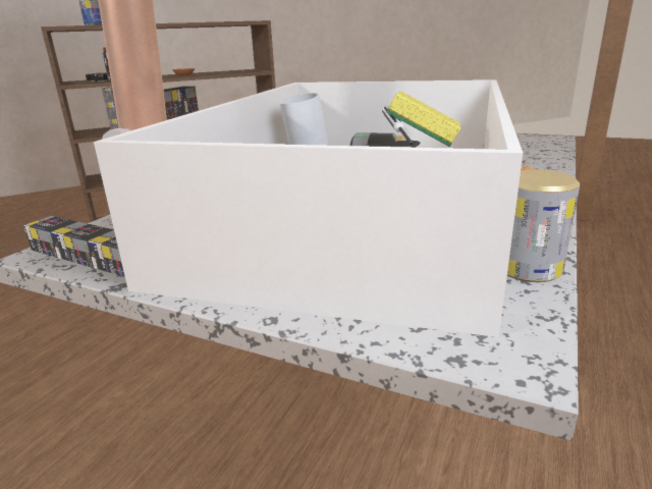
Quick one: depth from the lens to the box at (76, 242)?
0.599 m

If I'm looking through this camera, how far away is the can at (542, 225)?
0.496 m

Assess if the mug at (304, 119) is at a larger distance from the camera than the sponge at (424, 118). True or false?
true

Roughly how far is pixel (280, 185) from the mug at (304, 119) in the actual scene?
0.405 m

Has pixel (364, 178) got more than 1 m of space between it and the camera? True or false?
false

